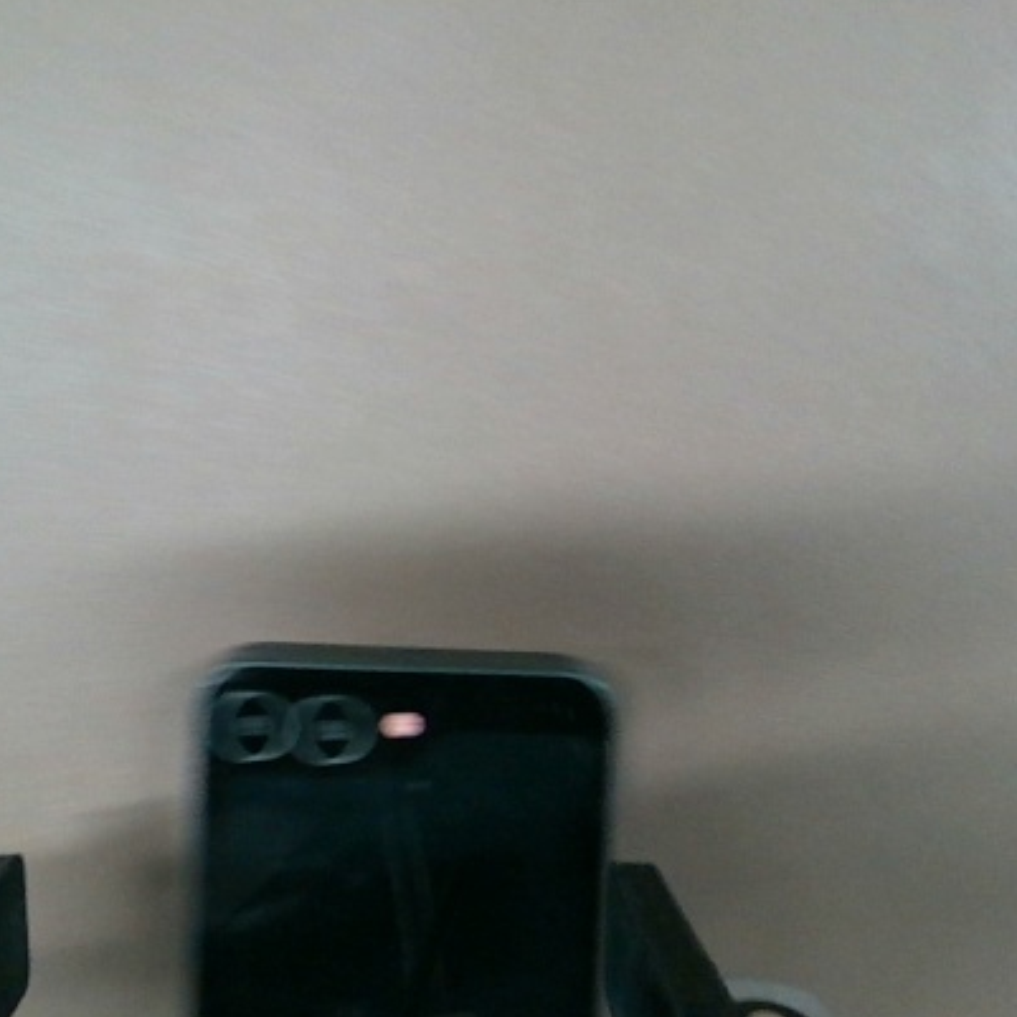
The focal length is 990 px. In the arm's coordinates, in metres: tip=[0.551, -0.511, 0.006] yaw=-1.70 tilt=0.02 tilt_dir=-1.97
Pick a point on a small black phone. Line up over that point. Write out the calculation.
Small black phone: pixel (407, 881)
Going straight down, the gripper lands at: (319, 882)
Error right in the image ~ 0.015 m
Error up in the image ~ 0.002 m
Image right, in the arm's axes = (cos(yaw), sin(yaw)) = (cos(-1.70), sin(-1.70)) = (-0.129, -0.992)
Image up, in the arm's axes = (-sin(yaw), cos(yaw)) = (0.992, -0.129)
Move = error right * image right + error up * image up = 0.015 * (-0.129, -0.992) + 0.002 * (0.992, -0.129) = (0.000, -0.015) m
New position = tip + move = (0.551, -0.511) + (0.000, -0.015) = (0.551, -0.526) m
Distance to move = sqrt(0.000**2 + (-0.015)**2) = 0.015 m
Lined up before moving (within 0.02 m)? 0.015 < 0.02, so yes
